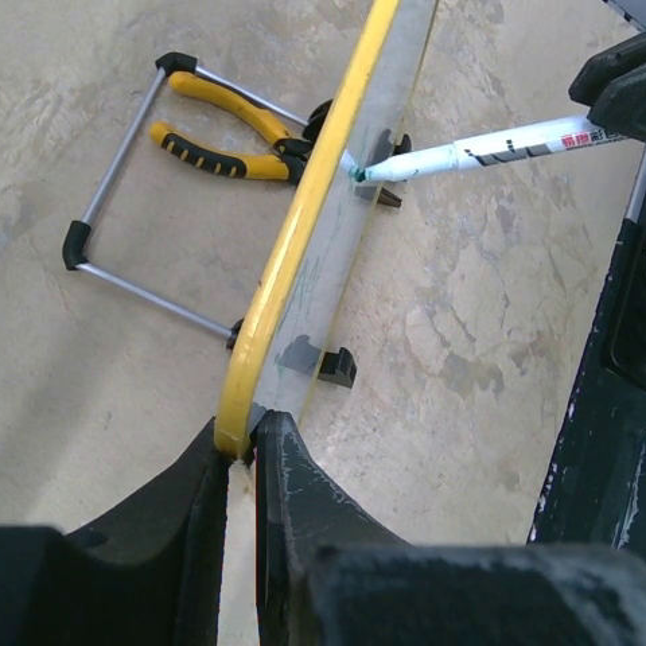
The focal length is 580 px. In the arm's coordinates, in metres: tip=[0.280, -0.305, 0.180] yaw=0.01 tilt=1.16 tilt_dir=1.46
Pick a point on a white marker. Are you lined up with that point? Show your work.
White marker: at (569, 133)
Where the gripper would land if lowered vertically: (176, 466)
Error right in the image ~ 0.091 m
Error up in the image ~ 0.088 m
Image right, in the arm's axes = (cos(yaw), sin(yaw)) = (cos(0.01), sin(0.01)) = (1.000, 0.010)
Image up, in the arm's axes = (-sin(yaw), cos(yaw)) = (-0.010, 1.000)
Move = error right * image right + error up * image up = 0.091 * (1.000, 0.010) + 0.088 * (-0.010, 1.000) = (0.090, 0.089) m
Goal = tip + move = (0.280, -0.305) + (0.090, 0.089) = (0.370, -0.216) m
Length of the move = sqrt(0.090**2 + 0.089**2) = 0.127 m
Lined up (within 0.02 m)? 0.127 >= 0.02, so no
